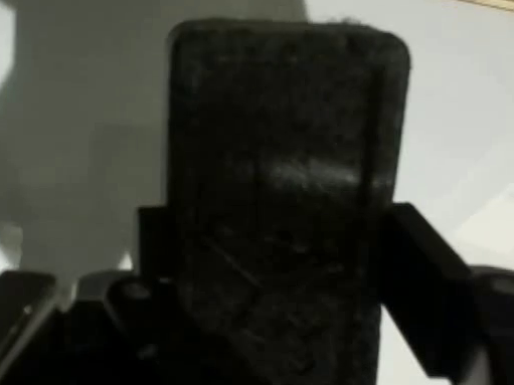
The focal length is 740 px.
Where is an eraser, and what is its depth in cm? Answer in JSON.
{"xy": [287, 126], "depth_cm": 16.2}
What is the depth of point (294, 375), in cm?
16.8
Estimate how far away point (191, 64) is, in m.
0.161
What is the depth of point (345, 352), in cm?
16.6
